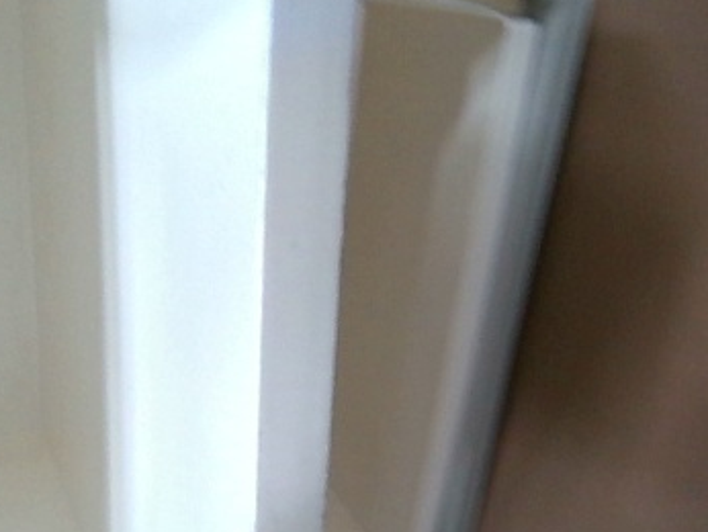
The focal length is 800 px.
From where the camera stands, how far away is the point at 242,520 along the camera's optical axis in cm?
19.4

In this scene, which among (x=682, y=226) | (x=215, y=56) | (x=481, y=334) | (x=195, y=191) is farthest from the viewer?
(x=481, y=334)

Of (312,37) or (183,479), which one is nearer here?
(312,37)

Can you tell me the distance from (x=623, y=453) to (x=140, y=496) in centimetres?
16.8

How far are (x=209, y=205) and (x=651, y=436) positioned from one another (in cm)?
16.9

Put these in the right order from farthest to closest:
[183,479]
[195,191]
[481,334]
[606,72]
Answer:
1. [481,334]
2. [606,72]
3. [183,479]
4. [195,191]

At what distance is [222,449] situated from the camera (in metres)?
0.196

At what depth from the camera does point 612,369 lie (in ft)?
0.906

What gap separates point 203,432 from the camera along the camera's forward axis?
0.206m

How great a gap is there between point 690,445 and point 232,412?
15.0 cm

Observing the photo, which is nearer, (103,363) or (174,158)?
(174,158)

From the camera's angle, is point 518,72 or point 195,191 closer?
point 195,191

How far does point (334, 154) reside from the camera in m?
0.114

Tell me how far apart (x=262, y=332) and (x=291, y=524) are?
0.110ft

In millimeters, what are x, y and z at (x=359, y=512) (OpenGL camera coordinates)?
(2, -122, -383)

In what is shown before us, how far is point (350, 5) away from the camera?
0.111 meters

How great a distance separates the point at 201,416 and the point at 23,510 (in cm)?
21.3

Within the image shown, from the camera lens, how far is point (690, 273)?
0.817ft

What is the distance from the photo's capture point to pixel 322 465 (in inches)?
4.89

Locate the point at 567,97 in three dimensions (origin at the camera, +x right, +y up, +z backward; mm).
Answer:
(74, 58, -286)

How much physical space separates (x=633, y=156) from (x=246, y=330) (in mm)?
191

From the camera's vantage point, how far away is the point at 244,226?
0.551 feet

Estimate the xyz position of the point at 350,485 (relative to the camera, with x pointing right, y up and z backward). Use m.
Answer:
(-0.002, -0.110, -0.388)
